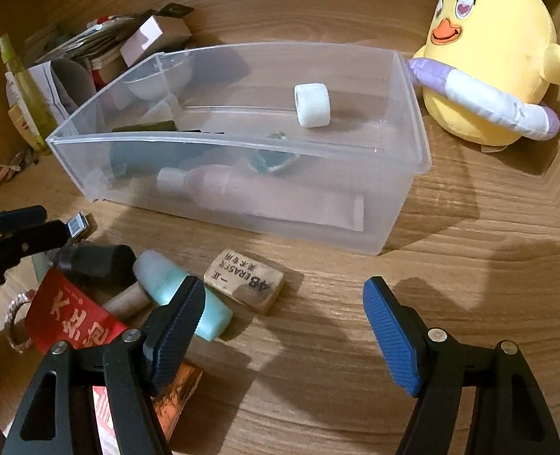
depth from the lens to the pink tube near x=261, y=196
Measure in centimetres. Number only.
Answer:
13.7
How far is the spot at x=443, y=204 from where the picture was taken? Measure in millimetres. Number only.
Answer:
169
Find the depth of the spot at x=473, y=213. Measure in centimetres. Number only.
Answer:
16.1
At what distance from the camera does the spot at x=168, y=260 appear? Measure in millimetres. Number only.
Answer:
152
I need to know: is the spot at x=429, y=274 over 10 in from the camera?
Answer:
Nope
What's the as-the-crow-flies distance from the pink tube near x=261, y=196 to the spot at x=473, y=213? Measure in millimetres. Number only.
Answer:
154
